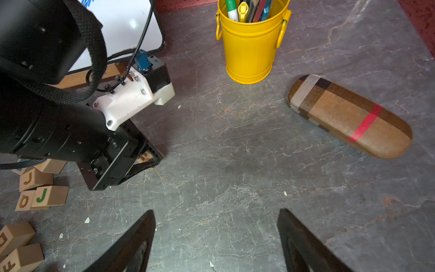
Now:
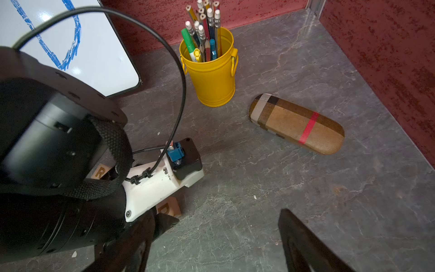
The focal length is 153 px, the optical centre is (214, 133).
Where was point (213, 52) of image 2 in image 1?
[265, 10]
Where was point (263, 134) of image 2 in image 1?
[302, 123]
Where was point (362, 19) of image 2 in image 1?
out of view
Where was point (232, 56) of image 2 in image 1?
[284, 20]
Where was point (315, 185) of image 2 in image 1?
[360, 191]
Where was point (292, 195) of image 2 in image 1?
[330, 198]
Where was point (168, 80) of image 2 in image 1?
[193, 47]
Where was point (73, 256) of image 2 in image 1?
[86, 221]
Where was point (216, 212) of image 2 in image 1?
[239, 202]
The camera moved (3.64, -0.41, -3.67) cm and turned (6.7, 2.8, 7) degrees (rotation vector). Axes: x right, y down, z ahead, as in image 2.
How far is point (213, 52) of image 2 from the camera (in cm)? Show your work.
In image 1: (265, 10)
Lens distortion: small, but non-square pixels can throw off triangulation
Depth: about 23.0 cm
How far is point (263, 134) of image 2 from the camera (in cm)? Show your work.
In image 1: (302, 123)
Lens distortion: small
Without the rotation = (302, 123) rotated by (-6.7, -2.8, -7) degrees = (291, 131)
Parallax in x = 291 - 263 = 28 px
Pixels from centre = 291 - 214 = 77 px
Depth = (focal length * move right - pixels from centre * move ahead) / parallax = (153 * 3.64 - 77 * (-3.67)) / 28 = (556.92 - (-282.59)) / 28 = 839.51 / 28 = 30.0 cm
